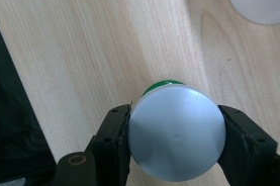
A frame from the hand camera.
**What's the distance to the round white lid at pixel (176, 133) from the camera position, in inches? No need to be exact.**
3

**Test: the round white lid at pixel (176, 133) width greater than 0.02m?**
Yep.

